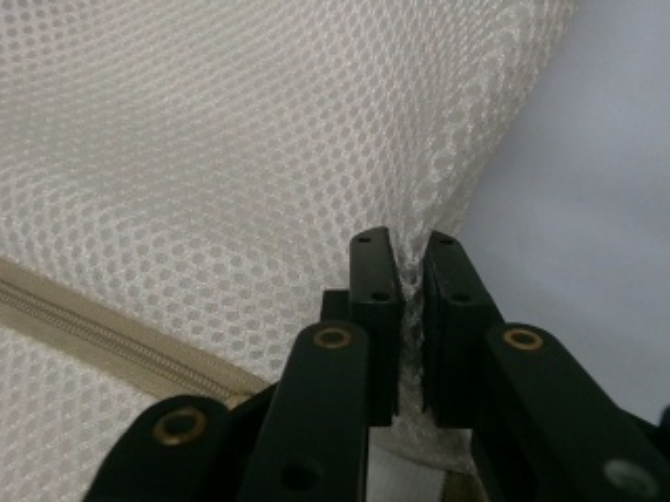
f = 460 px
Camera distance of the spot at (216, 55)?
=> 16 centimetres.
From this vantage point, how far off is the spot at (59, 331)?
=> 12 centimetres.
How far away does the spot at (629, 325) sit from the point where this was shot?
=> 11 centimetres.
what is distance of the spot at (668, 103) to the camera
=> 13 centimetres.
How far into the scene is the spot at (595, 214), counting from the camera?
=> 12 centimetres.
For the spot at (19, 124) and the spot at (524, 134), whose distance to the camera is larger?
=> The spot at (19, 124).
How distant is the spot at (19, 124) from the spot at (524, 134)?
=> 17 centimetres.
